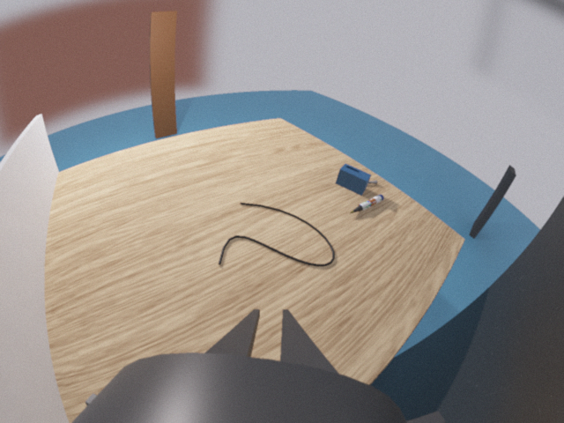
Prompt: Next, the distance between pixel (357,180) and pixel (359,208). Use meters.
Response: 0.090 meters

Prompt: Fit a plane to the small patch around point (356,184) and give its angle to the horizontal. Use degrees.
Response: 90 degrees

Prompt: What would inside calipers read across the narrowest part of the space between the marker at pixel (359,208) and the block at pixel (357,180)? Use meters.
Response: 0.029 meters

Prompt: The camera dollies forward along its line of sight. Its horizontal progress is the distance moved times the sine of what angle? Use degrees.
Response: 50 degrees

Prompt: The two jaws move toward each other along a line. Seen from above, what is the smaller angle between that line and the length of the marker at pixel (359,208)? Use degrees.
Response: 37 degrees

